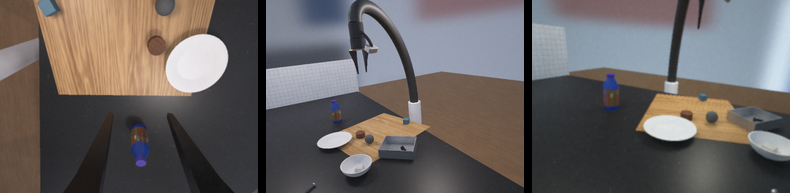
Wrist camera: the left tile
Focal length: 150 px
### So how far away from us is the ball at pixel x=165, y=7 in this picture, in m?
0.312 m.

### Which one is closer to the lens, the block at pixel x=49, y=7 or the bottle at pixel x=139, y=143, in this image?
The block.

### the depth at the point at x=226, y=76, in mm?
435 mm.

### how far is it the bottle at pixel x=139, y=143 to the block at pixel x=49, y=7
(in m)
0.417 m.

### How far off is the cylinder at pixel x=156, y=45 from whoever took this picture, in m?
0.367 m.

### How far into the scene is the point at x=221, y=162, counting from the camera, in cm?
63.4 cm.

